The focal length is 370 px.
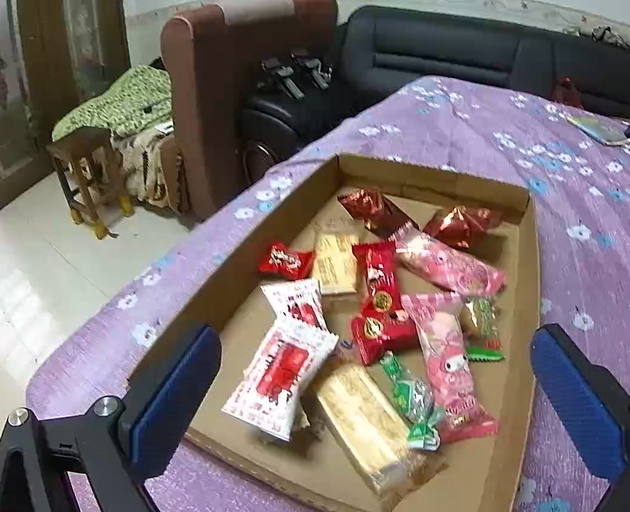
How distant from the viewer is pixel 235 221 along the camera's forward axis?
34.6 cm

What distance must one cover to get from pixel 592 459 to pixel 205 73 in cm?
138.9

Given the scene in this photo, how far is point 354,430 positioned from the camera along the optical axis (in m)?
0.182

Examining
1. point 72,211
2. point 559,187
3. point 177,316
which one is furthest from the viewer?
point 72,211

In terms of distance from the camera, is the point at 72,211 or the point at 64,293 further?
the point at 72,211

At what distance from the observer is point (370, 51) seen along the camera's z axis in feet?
4.840

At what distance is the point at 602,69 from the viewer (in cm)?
100.8

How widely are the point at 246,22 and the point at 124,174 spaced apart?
39.75 inches

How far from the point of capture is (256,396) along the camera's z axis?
0.180m

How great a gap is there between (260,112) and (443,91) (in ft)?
2.759

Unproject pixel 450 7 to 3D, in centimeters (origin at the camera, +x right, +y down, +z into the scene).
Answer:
(60.8, -118.3, 137.2)

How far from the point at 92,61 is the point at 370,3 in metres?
2.310

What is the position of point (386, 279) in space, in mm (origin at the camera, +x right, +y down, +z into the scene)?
(50, 17, 257)

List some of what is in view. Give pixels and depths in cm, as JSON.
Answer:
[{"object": "cardboard tray", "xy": [523, 294], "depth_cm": 24.0}, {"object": "snack wrappers", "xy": [379, 325], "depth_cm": 22.6}]

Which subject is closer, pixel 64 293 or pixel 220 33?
pixel 220 33

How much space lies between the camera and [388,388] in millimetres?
211

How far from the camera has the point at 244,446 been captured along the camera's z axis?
0.191 meters

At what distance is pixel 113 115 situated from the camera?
1.763 meters
